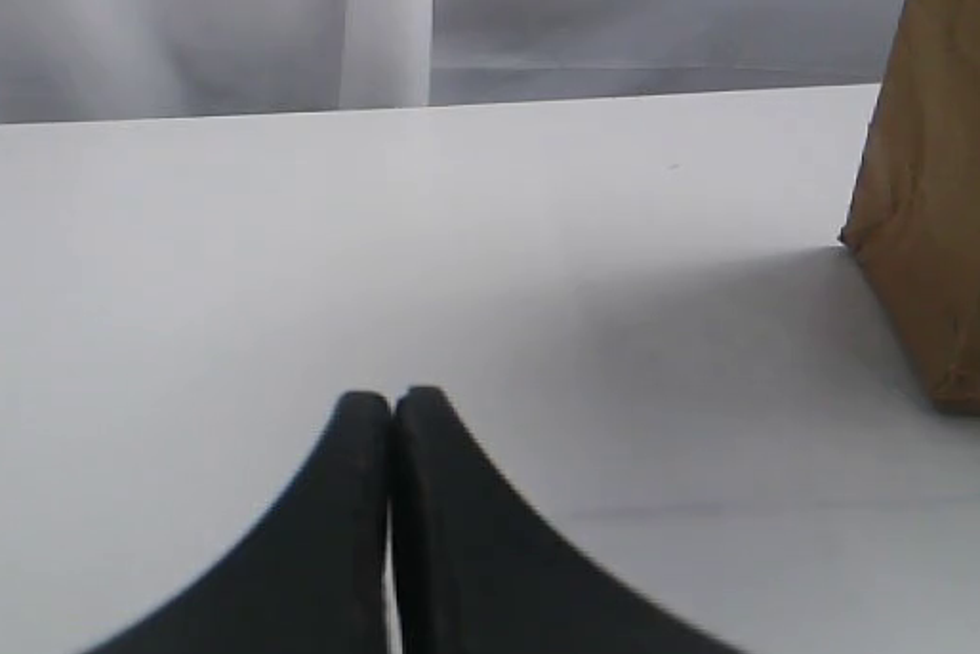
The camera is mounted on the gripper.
Could you tell me how far to the left or right the bag at [940, 172] is from the fingers? Answer in a sentence.
That's 0.224 m to the right.
How far in the gripper's pointing direction does the bag at [940, 172] lie beyond the fingertips? Answer in a sentence.
The bag at [940, 172] is 0.270 m ahead.
